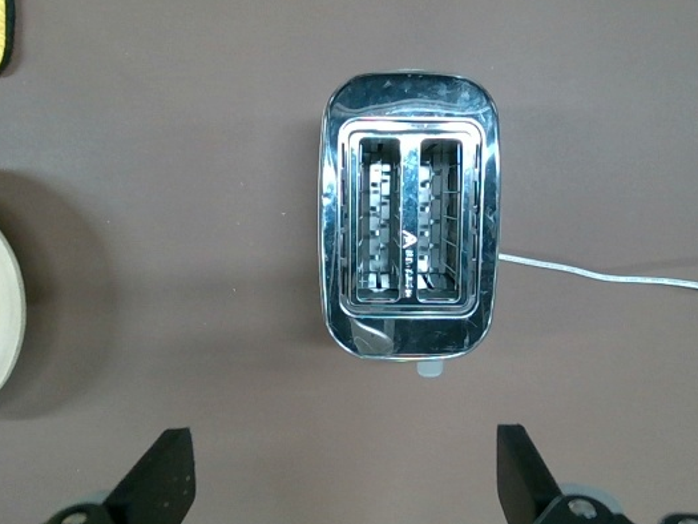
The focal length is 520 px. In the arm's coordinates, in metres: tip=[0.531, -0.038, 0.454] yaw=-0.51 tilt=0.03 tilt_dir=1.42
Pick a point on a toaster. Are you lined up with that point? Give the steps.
Toaster: pixel (410, 212)
Where the gripper would land: (367, 288)
Error right in the image ~ 0.037 m
Error up in the image ~ 0.064 m
Image right, in the arm's axes = (cos(yaw), sin(yaw)) = (cos(-0.51), sin(-0.51)) = (0.873, -0.488)
Image up, in the arm's axes = (-sin(yaw), cos(yaw)) = (0.488, 0.873)
Move = error right * image right + error up * image up = 0.037 * (0.873, -0.488) + 0.064 * (0.488, 0.873) = (0.064, 0.038) m
New position = tip + move = (0.531, -0.038) + (0.064, 0.038) = (0.595, 0.000) m
Distance to move = sqrt(0.064**2 + 0.038**2) = 0.074 m
Lined up (within 0.02 m)? 0.074 >= 0.02, so no
